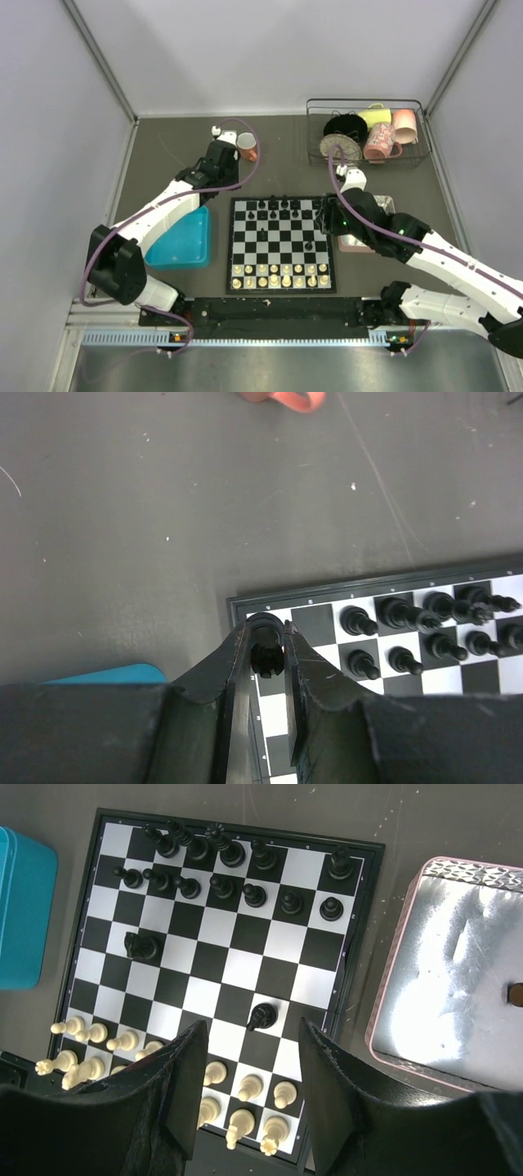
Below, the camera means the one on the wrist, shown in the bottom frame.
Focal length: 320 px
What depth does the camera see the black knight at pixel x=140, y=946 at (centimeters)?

About 31.7 cm.

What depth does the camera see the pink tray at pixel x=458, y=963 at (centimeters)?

About 28.7 cm.

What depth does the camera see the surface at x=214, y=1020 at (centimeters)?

About 32.3 cm.

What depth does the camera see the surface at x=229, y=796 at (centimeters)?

About 34.3 cm.

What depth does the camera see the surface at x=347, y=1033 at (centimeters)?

About 31.3 cm.

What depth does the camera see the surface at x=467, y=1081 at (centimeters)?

About 28.0 cm.

